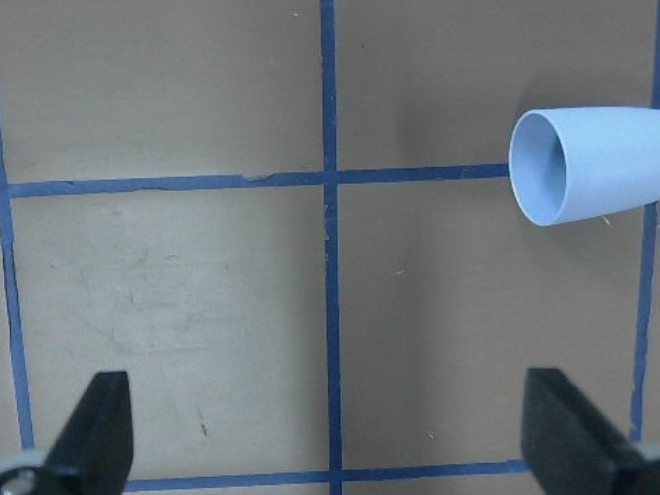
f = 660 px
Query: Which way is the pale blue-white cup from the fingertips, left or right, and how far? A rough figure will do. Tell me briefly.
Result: About 7 inches right.
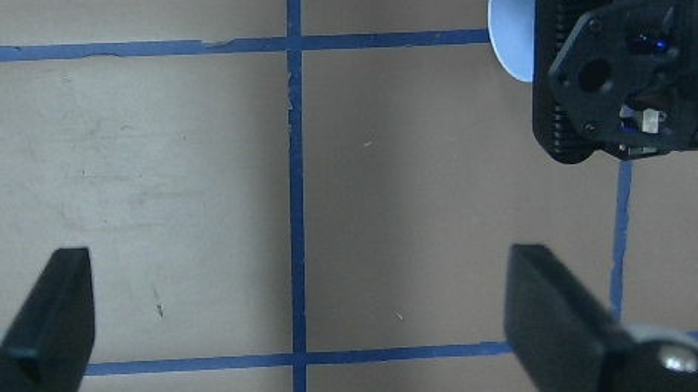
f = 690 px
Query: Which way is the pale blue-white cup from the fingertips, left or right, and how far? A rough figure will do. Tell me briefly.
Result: About 6 inches right.
